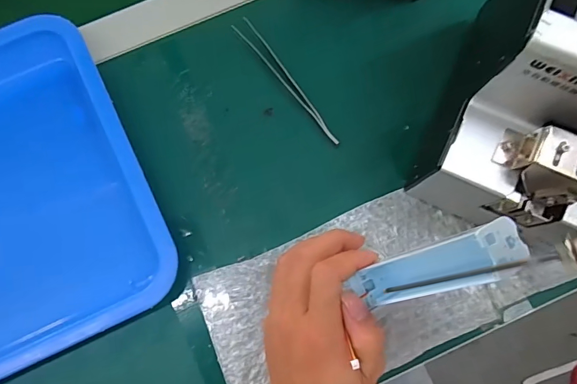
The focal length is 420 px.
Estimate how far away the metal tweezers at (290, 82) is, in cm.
37.1
